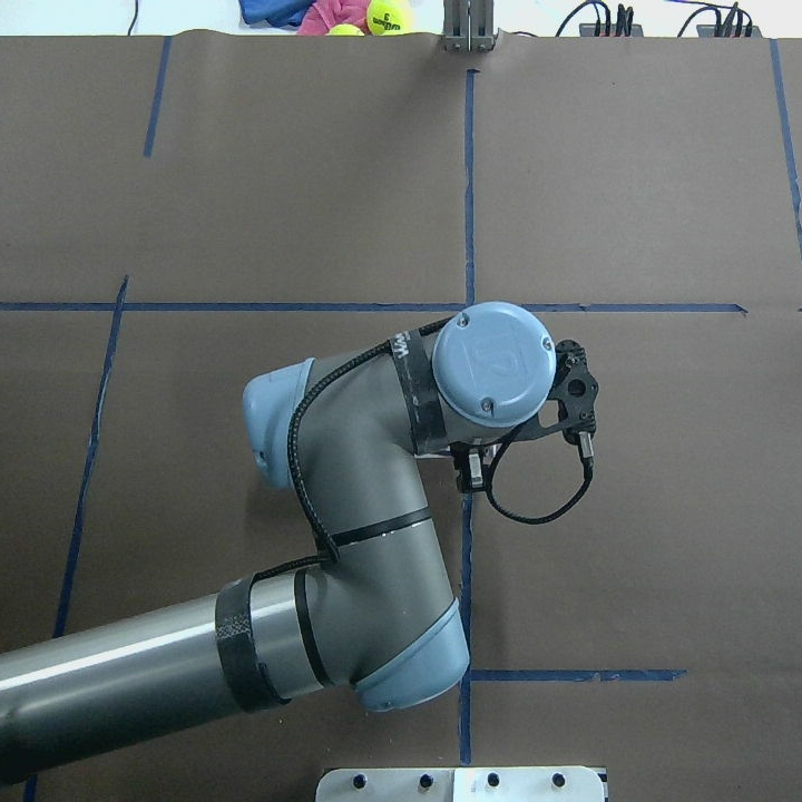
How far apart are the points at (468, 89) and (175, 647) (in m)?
0.79
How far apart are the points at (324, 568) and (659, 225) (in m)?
0.63
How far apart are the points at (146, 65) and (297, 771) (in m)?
0.88
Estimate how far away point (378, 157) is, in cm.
97.4
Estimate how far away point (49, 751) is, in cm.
45.5
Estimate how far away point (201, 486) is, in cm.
82.0
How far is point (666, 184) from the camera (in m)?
0.97
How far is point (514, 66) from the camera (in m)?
1.02
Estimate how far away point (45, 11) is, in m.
1.19
